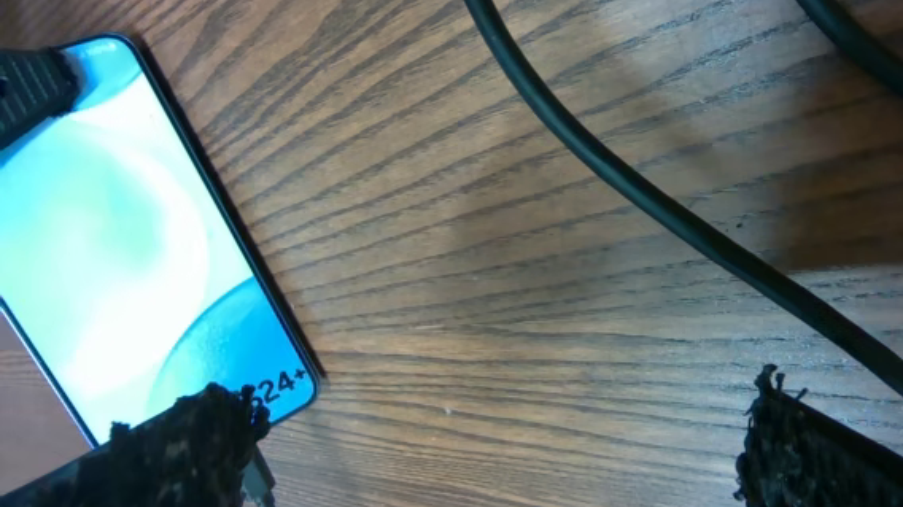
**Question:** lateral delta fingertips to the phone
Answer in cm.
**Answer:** 14.2 cm to the left to line up with the phone.

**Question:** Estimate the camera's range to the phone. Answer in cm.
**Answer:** Around 20.2 cm.

